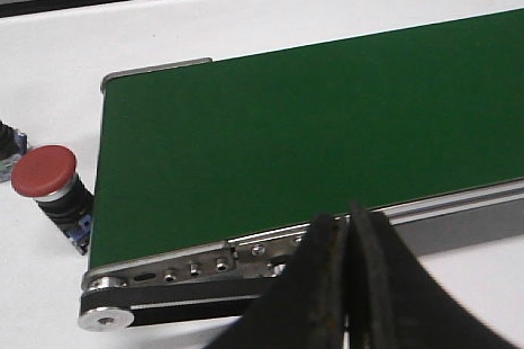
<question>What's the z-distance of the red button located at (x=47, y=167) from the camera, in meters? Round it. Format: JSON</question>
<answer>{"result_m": 0.34}</answer>
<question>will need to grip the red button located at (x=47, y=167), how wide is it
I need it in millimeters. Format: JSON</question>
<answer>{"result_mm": 38}</answer>
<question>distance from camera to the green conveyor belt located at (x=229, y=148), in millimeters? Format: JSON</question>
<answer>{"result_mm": 355}</answer>
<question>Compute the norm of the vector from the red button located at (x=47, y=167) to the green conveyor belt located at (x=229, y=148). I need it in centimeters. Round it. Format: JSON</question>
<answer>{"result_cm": 11}</answer>
